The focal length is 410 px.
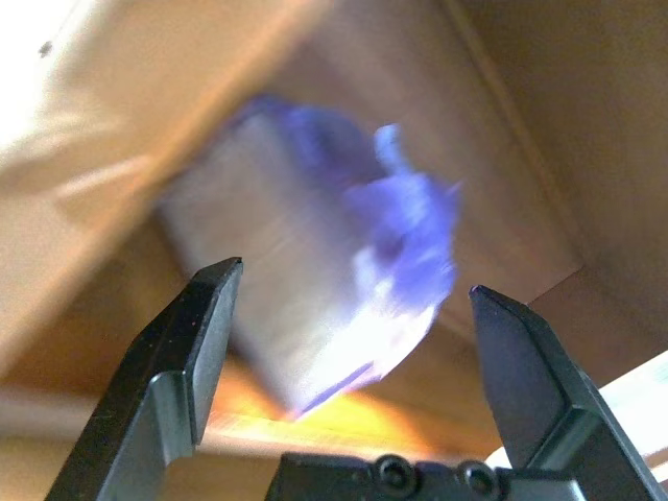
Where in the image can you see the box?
(344,260)

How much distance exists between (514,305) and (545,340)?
0.049 feet

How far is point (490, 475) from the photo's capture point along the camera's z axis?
0.214 feet

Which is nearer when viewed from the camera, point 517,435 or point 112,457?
point 112,457

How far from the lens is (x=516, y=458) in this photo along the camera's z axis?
9.0 cm

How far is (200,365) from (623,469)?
7.5 cm

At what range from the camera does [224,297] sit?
9.5 cm

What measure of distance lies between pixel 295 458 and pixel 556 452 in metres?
0.05

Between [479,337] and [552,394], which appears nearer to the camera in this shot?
[552,394]

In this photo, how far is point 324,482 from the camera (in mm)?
61

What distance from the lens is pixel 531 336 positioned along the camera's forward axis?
0.09m

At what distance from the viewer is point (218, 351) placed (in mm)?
92

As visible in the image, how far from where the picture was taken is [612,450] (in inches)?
2.71

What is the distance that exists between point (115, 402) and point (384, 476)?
45mm

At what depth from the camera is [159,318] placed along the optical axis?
0.08 meters

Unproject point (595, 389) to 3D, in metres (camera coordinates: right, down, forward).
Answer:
(0.050, 0.026, 0.077)

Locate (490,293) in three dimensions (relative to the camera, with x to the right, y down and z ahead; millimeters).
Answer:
(42, 11, 110)
